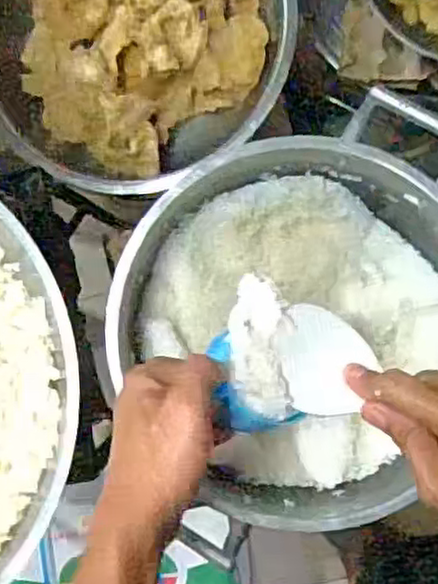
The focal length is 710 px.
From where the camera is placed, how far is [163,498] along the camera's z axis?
14.95 inches

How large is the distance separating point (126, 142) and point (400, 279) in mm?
420

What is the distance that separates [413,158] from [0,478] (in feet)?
1.50

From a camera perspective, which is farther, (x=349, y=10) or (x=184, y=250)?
(x=349, y=10)

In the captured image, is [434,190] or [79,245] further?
[79,245]

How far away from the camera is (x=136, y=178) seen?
95.8 centimetres

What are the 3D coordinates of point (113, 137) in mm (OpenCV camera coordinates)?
(-137, -200, 912)

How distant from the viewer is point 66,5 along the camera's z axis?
2.940ft

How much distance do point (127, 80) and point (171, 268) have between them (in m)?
0.36

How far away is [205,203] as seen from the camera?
2.182 feet

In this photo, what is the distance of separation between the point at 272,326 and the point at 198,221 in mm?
226

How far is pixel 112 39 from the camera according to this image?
89.3 cm

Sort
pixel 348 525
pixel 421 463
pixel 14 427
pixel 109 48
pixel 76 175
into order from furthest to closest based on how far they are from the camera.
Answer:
pixel 76 175
pixel 109 48
pixel 14 427
pixel 348 525
pixel 421 463

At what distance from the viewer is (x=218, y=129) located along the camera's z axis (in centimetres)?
98.9

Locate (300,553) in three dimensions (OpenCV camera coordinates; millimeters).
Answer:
(149, 481, 1307)

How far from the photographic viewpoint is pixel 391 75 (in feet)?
3.17

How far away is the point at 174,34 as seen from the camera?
0.90 meters

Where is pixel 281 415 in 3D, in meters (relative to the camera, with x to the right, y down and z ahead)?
(0.041, 0.081, 0.467)

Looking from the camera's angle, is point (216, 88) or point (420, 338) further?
point (216, 88)

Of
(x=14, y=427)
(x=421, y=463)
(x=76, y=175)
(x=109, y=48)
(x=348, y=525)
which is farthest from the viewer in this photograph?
(x=76, y=175)

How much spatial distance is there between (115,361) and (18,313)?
14.3cm

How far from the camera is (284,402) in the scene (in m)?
0.46

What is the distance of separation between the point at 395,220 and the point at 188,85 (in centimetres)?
38.6
